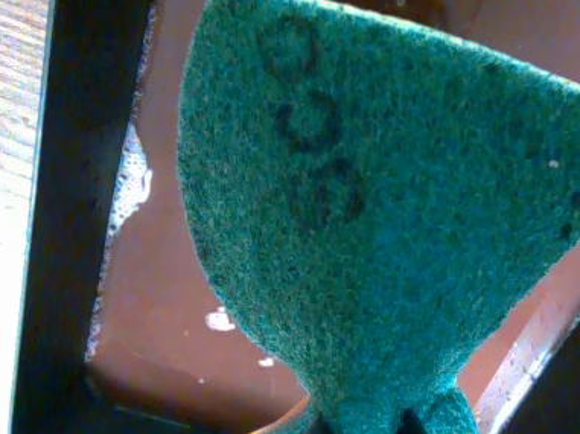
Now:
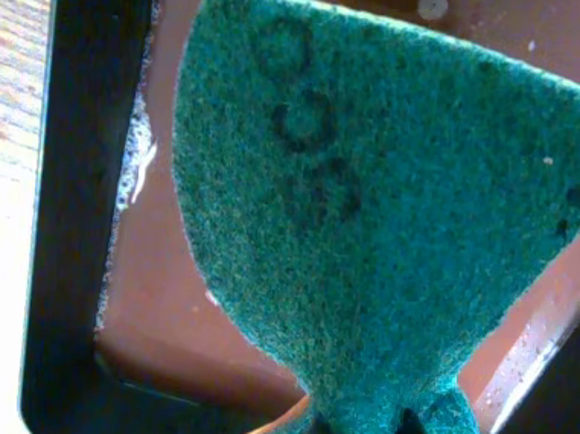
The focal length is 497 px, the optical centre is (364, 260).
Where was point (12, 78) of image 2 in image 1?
[7, 109]
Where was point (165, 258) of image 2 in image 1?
[156, 282]
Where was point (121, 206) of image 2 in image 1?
[112, 232]
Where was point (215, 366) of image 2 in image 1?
[206, 388]
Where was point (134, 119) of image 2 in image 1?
[126, 149]
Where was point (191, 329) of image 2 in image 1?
[181, 352]
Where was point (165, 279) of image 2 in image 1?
[156, 303]
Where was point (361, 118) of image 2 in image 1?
moved
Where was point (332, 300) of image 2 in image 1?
moved
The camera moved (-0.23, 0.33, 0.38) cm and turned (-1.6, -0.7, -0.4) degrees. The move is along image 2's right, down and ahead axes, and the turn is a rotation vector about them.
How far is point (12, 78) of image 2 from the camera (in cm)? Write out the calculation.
In image 1: (7, 109)
Lens distortion: small
Without the rotation = (7, 109) rotated by (1.6, 0.7, 0.4) degrees = (14, 93)
Disparity in y = 93 - 78 = 15 px
Pixels from centre = 93 - 260 = -167 px
Depth = (focal length * move down - pixels from centre * move ahead) / disparity = (497 * 0.33 - (-167) * 0.38) / 15 = (164.01 - (-63.46)) / 15 = 227.47 / 15 = 15.2 cm
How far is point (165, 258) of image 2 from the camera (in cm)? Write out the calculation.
In image 1: (156, 282)
Lens distortion: small
Without the rotation = (156, 282) rotated by (1.6, 0.7, 0.4) degrees = (163, 267)
Disparity in y = 267 - 258 = 9 px, too small to triangulate
Depth ≈ 17.7 cm
